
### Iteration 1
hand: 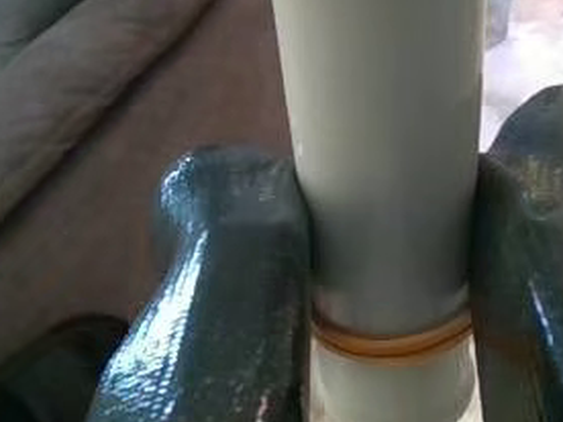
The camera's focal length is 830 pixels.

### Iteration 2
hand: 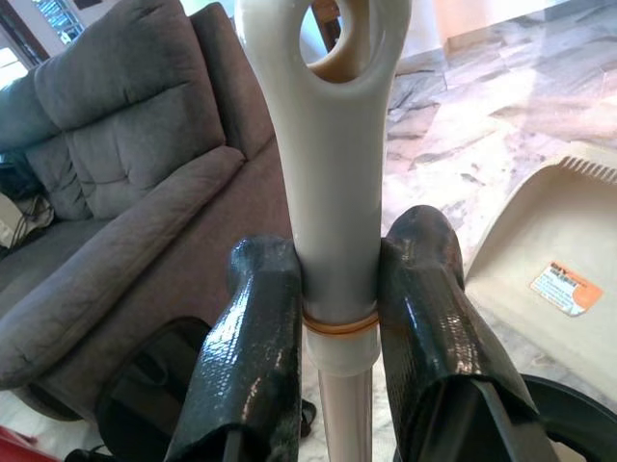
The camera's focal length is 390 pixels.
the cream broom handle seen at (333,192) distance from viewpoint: 8 cm
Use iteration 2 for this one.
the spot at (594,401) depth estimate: 45 cm
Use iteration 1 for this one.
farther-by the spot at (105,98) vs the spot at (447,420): 78 cm
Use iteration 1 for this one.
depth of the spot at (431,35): 8 cm
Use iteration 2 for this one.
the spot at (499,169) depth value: 132 cm
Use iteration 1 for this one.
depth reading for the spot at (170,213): 9 cm
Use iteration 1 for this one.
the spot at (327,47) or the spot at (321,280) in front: The spot at (327,47)
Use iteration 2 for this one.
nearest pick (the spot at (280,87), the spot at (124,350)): The spot at (280,87)
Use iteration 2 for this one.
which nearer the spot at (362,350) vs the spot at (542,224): The spot at (362,350)
